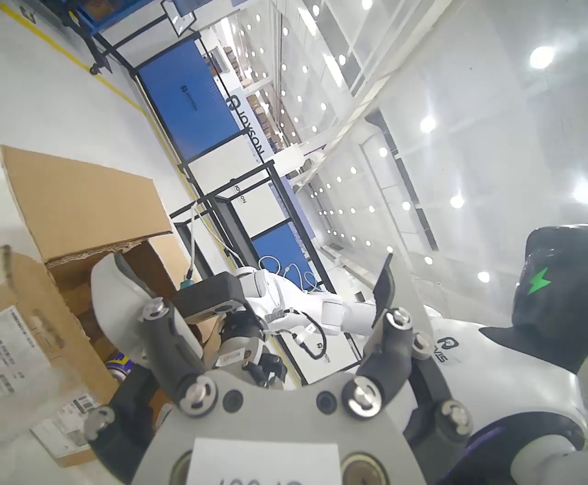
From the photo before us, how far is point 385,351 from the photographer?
0.224ft

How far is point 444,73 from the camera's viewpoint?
127.08 inches

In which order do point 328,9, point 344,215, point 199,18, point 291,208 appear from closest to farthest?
point 291,208, point 199,18, point 328,9, point 344,215

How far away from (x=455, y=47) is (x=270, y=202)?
11.707 ft

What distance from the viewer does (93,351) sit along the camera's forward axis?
8.28 inches

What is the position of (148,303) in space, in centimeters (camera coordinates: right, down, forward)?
(-4.9, 2.1, 7.9)

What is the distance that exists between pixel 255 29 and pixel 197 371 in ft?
19.372

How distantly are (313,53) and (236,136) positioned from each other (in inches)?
105.87

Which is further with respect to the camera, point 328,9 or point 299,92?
point 299,92

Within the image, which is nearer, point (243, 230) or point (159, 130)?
point (243, 230)

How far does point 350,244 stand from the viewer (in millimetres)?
6827

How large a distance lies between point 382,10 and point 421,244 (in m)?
4.406

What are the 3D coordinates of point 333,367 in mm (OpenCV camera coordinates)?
(801, 1828, 3289)

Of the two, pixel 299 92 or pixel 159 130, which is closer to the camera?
pixel 159 130

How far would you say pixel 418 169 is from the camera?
445.5 cm

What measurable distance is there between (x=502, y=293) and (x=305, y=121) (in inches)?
223.61

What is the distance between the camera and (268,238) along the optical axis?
3284 mm

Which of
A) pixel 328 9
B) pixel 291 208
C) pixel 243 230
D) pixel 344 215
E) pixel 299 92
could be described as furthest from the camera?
pixel 344 215

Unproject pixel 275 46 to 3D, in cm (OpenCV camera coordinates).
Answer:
(-11.1, -405.2, 425.1)

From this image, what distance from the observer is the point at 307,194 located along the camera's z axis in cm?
655.7

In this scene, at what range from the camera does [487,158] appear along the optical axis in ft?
10.964

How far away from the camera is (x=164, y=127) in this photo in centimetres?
307.5

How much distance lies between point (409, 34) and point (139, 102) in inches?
157.11
